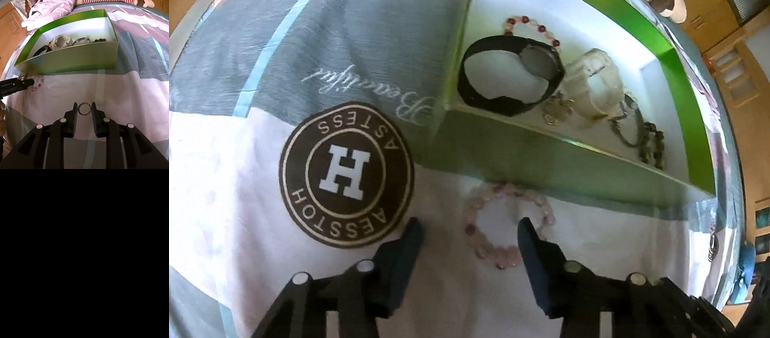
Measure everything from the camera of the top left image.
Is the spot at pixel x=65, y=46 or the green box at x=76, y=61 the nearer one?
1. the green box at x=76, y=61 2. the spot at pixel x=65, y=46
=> 1
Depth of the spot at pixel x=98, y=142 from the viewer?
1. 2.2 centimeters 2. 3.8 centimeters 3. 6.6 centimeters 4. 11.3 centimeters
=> 4
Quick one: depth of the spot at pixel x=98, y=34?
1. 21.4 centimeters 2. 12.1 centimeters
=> 1
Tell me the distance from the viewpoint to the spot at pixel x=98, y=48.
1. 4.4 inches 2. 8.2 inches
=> 1
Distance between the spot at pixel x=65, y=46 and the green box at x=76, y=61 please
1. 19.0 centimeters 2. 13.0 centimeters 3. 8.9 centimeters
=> 3
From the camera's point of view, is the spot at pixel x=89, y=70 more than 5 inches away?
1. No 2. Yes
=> 2
